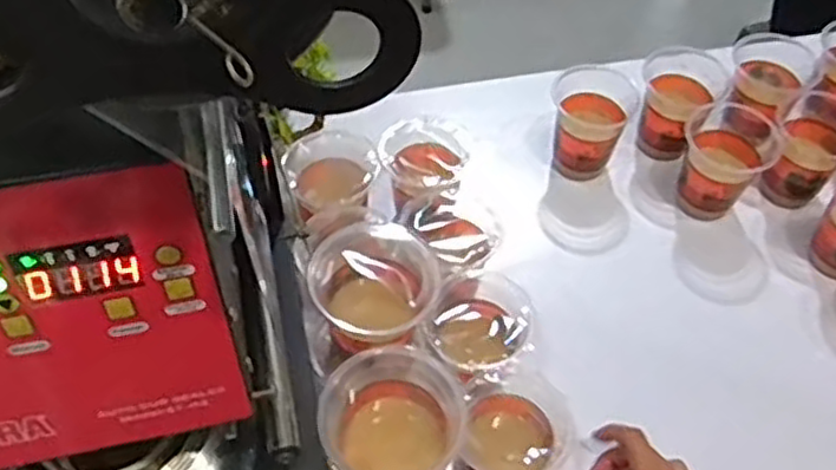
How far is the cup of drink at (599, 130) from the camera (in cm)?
84.2
